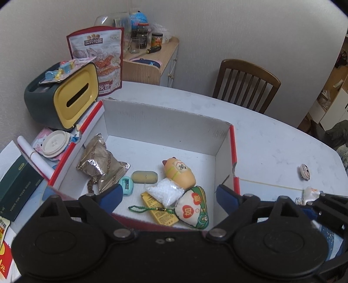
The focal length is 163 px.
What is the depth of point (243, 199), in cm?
10.1
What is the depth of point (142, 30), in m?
0.736
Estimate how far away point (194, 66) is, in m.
1.072
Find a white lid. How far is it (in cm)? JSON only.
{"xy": [55, 142], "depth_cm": 32.9}
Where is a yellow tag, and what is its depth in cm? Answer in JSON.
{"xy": [161, 212], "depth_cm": 26.4}
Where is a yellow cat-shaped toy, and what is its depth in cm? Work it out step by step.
Position in the image: (179, 172)
Endpoints: (163, 161), (195, 185)
Size in the image = sqrt((195 - 163)^2 + (185 - 161)^2) = 40 px
Physical size ≈ 8.1 cm
Depth = focal length * physical size / size in the image = 163 * 8.1 / 40 = 33.0 cm
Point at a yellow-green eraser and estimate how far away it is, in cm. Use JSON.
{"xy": [145, 177], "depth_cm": 31.9}
